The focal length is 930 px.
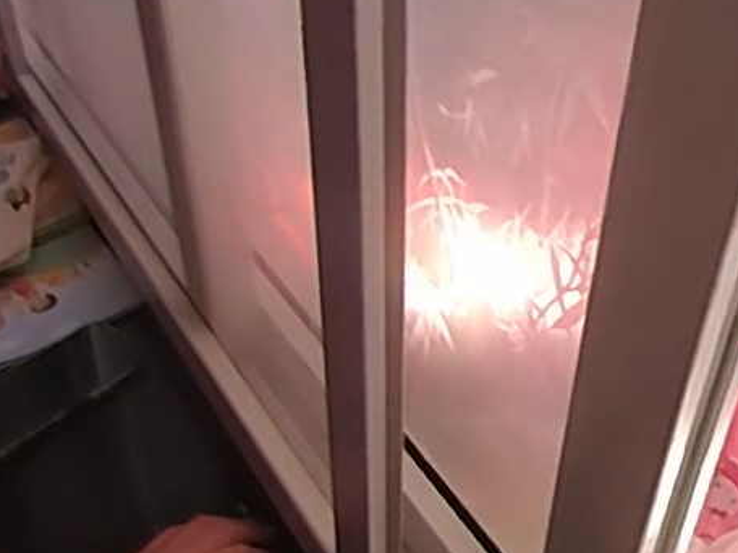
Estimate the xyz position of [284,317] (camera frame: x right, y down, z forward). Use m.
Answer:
(-0.068, 0.033, 0.748)

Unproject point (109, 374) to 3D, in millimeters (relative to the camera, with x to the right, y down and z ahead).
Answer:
(-226, 85, 810)

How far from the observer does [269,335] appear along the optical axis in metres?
0.76

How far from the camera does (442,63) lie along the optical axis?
1.438 ft

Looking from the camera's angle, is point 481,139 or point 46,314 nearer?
point 481,139

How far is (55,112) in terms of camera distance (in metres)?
1.07

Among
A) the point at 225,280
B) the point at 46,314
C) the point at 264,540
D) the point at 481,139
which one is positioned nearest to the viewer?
the point at 481,139

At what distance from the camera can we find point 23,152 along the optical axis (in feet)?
3.32

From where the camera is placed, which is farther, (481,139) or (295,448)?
(295,448)

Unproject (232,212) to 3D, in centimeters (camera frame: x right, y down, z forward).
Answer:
(-10.4, -4.9, 71.1)

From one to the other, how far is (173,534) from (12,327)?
31.1cm

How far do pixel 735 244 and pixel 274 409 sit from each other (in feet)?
1.78

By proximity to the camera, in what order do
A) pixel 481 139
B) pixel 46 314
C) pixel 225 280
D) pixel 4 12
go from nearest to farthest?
pixel 481 139
pixel 225 280
pixel 46 314
pixel 4 12

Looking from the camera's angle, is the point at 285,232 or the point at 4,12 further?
the point at 4,12

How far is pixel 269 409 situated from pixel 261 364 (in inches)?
1.74

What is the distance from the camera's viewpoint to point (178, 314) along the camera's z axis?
77.7 centimetres

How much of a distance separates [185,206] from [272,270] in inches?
3.30

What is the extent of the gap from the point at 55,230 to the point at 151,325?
0.603 feet

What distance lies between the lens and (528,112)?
39.5 centimetres

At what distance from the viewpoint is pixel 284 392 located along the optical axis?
2.552ft

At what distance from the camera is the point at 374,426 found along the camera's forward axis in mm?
465

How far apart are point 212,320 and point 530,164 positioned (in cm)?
40.1

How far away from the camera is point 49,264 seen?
912 mm
